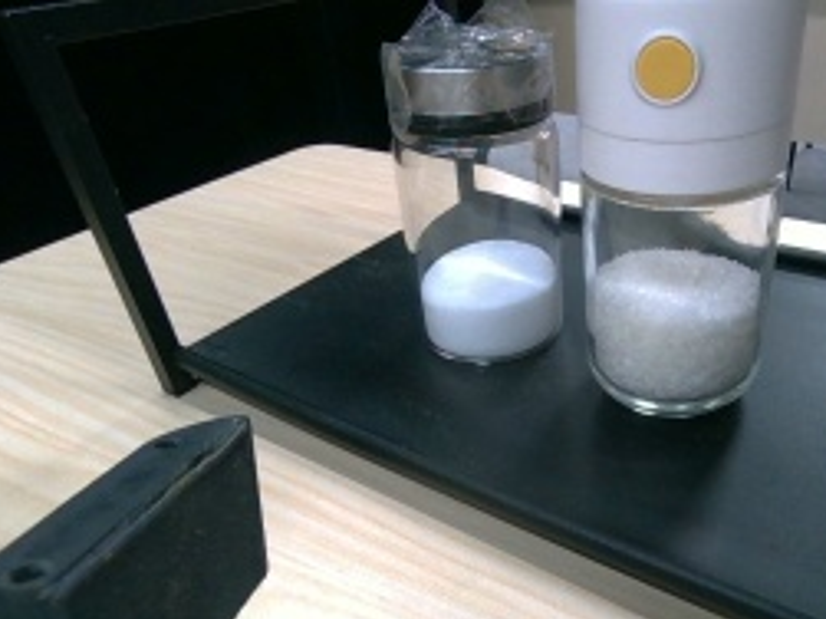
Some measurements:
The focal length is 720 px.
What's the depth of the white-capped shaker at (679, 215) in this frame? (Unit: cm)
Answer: 19.3 centimeters
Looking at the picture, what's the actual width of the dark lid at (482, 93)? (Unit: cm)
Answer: 2.8 centimeters
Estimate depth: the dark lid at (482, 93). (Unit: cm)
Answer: 21.9 centimeters
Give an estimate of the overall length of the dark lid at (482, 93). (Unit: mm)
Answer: 53 millimeters
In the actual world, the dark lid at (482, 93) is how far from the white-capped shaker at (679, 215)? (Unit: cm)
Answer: 7.5 centimeters
